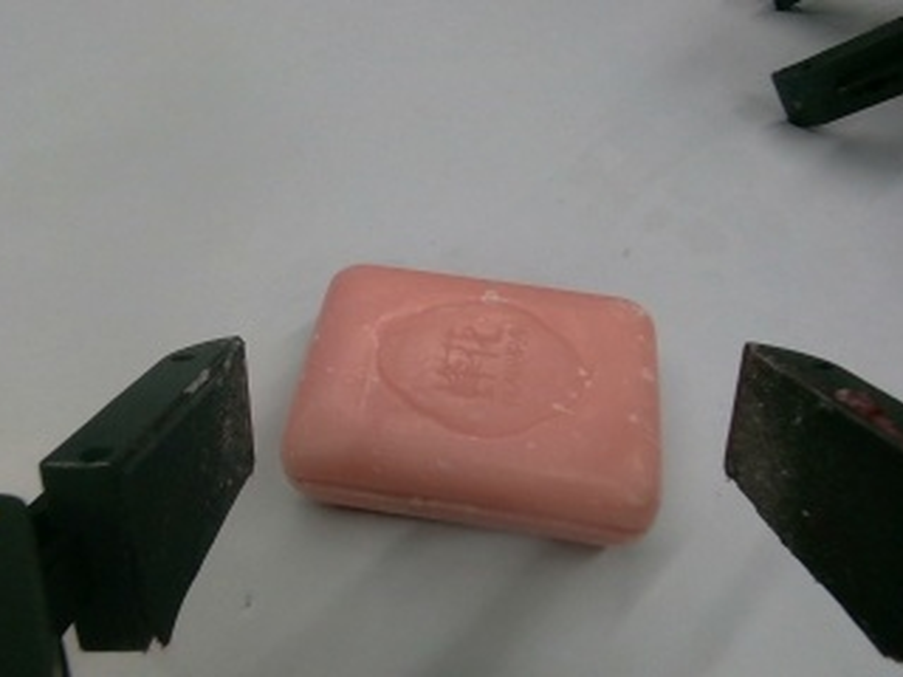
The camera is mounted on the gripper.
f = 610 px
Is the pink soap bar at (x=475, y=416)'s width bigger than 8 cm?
nope

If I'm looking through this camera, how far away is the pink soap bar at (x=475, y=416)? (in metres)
about 0.123 m

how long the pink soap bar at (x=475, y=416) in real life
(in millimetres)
about 74 mm

